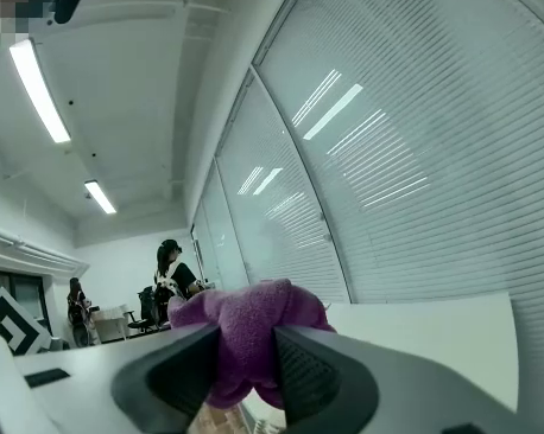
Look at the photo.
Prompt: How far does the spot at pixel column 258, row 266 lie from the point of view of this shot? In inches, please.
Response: 58.1 in.

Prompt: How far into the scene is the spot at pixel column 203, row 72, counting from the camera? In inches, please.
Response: 73.4 in.

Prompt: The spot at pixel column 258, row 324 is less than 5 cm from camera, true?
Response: Nope.

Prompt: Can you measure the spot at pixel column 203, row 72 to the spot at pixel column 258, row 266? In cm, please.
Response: 240.7 cm.

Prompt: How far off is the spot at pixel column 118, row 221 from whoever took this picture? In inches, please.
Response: 138.5 in.

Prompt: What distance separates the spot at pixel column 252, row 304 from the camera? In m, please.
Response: 0.097 m.

